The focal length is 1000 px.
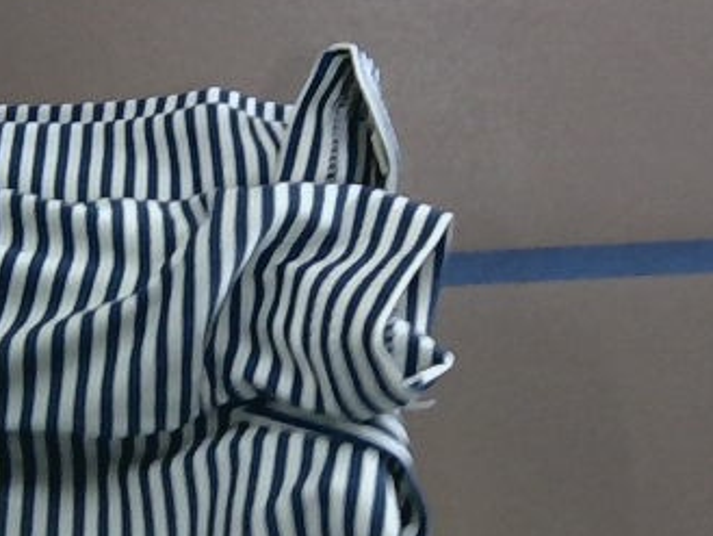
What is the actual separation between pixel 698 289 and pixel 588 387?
0.145 ft

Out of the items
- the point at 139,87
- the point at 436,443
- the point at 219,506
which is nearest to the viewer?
the point at 219,506

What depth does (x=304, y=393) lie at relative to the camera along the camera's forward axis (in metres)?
0.24

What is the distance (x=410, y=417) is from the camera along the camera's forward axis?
0.27 m

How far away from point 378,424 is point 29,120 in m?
0.13

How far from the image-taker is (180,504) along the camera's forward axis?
24.0 centimetres

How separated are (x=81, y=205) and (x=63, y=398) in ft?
0.17

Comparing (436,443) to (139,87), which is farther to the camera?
(139,87)

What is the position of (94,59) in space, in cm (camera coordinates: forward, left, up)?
(29.1, 7.7, 6.1)

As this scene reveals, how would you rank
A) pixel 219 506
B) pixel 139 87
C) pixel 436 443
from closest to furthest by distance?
pixel 219 506, pixel 436 443, pixel 139 87

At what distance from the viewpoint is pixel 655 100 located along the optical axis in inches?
12.11

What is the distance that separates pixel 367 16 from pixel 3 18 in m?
0.11

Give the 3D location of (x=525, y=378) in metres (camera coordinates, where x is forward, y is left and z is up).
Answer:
(0.276, -0.046, -0.030)

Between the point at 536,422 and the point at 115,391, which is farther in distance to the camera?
the point at 536,422

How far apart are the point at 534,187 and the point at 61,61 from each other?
0.14 meters

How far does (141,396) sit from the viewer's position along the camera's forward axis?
0.798ft

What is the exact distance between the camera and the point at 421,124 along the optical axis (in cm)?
29.7

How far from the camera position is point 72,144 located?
0.27 m

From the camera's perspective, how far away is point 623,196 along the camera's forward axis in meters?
0.30

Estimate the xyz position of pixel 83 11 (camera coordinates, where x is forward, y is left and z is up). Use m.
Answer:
(0.296, 0.081, 0.076)

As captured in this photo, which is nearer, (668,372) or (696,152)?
(668,372)

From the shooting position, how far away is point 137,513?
0.793 feet

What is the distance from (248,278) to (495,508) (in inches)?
3.52
